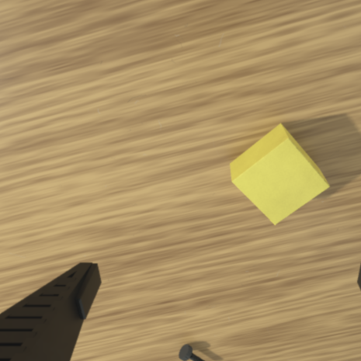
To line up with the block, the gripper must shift right.
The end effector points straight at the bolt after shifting 3.5cm to the left and 22.3cm down.
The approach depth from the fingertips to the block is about 11.6cm.
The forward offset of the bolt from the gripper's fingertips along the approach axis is 13.1cm.
